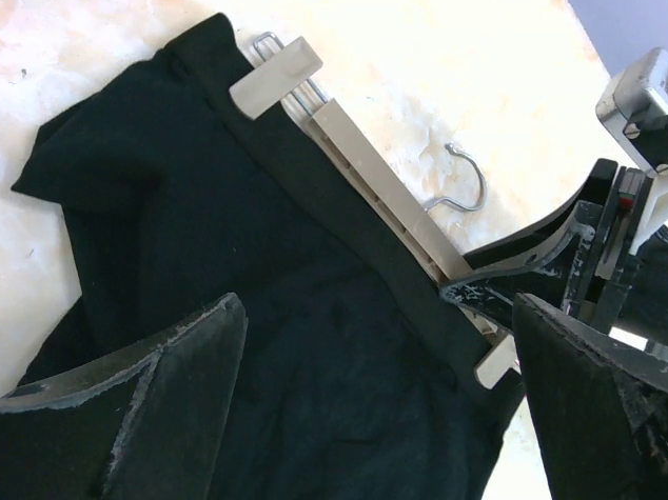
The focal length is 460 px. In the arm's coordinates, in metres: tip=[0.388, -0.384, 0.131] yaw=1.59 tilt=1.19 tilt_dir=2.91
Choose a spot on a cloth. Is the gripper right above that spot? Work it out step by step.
Cloth: pixel (214, 210)
Spot straight below the gripper: (270, 328)
Gap right in the picture ≈ -0.035 m
Gap up in the picture ≈ 0.059 m
Picture right, in the arm's axes = (cos(yaw), sin(yaw)) = (cos(1.59), sin(1.59)) = (-0.019, 1.000)
Picture up, in the arm's axes = (-sin(yaw), cos(yaw)) = (-1.000, -0.019)
Move = gap right × picture right + gap up × picture up = -0.035 × (-0.019, 1.000) + 0.059 × (-1.000, -0.019) = (-0.058, -0.036) m
Target = tip + move = (0.388, -0.384) + (-0.058, -0.036) = (0.330, -0.420) m
Distance to move = √((-0.058)² + (-0.036)²) = 0.068 m
Lined up (within 0.02 m)? 0.068 ≥ 0.02, so no
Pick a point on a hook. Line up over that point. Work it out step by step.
Hook: pixel (458, 153)
Spot straight below the gripper: (270, 328)
Gap right in the picture ≈ 0.141 m
Gap up in the picture ≈ 0.138 m
Picture right, in the arm's axes = (cos(yaw), sin(yaw)) = (cos(1.59), sin(1.59)) = (-0.019, 1.000)
Picture up, in the arm's axes = (-sin(yaw), cos(yaw)) = (-1.000, -0.019)
Move = gap right × picture right + gap up × picture up = 0.141 × (-0.019, 1.000) + 0.138 × (-1.000, -0.019) = (-0.141, 0.138) m
Target = tip + move = (0.388, -0.384) + (-0.141, 0.138) = (0.247, -0.246) m
Distance to move = √((-0.141)² + 0.138²) = 0.197 m
Lined up before moving (within 0.02 m)? 0.197 ≥ 0.02, so no
